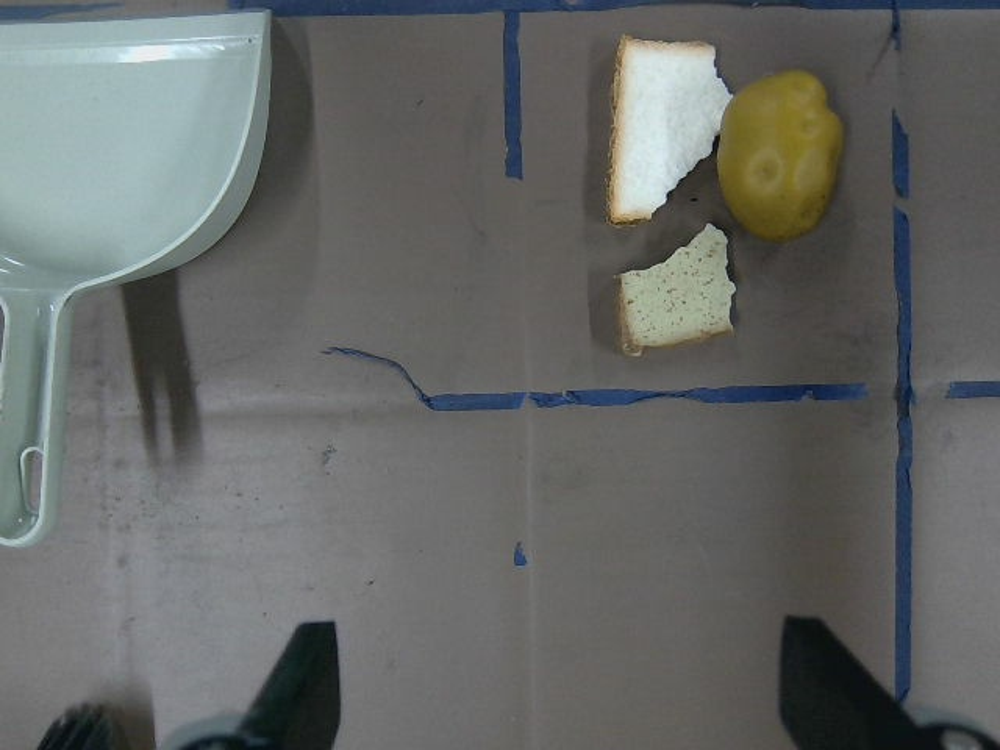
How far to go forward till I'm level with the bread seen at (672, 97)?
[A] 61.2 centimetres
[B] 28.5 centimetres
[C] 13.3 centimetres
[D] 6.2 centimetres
[B]
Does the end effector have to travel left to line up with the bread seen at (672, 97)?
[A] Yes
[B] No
[B]
